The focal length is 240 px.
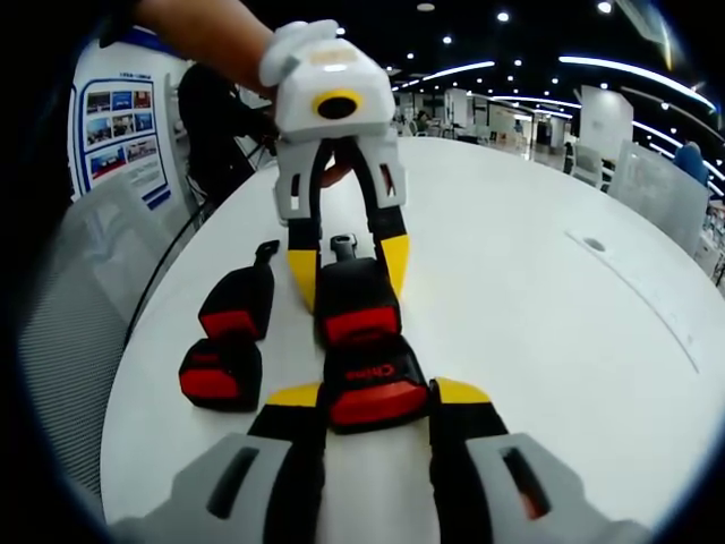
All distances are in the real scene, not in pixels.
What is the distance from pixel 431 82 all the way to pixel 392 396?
6665 millimetres

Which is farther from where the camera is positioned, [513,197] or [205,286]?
[513,197]

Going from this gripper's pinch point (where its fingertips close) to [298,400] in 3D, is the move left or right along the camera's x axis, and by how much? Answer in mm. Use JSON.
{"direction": "left", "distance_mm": 34}

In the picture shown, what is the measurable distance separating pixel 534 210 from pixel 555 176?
1.630 ft

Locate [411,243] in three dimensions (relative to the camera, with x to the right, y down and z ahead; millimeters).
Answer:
(44, -37, 253)

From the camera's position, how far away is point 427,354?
14.2 cm

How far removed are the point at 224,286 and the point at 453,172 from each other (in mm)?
536

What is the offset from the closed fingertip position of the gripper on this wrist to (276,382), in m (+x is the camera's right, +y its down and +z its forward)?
(-0.063, 0.003, 0.005)

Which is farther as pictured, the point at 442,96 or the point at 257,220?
the point at 442,96

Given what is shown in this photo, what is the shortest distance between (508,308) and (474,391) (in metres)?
0.10

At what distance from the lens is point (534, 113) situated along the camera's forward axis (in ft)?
12.30

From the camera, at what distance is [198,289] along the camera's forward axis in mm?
213

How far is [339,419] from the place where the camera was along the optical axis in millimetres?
97

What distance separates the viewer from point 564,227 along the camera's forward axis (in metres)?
0.28

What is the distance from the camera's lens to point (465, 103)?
4.35 meters

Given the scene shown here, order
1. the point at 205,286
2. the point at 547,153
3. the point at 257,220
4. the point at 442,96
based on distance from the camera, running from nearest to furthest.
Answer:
the point at 205,286
the point at 257,220
the point at 547,153
the point at 442,96

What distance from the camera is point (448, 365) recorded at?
134mm

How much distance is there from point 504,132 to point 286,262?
631.8 cm

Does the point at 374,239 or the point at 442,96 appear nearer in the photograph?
the point at 374,239

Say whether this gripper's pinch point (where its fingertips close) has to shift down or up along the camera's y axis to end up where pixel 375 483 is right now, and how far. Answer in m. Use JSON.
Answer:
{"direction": "down", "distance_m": 0.036}

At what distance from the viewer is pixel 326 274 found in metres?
0.17

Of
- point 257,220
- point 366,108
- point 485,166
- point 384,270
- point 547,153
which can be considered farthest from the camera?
point 547,153

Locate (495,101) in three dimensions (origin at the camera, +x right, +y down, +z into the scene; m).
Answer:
(3.054, -4.325, 4.076)

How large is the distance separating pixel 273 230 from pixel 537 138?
6538mm

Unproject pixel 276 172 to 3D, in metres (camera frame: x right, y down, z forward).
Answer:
(-0.317, -0.352, 0.706)

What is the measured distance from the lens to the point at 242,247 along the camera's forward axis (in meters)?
0.28

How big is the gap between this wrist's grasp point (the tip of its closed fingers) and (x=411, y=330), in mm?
48
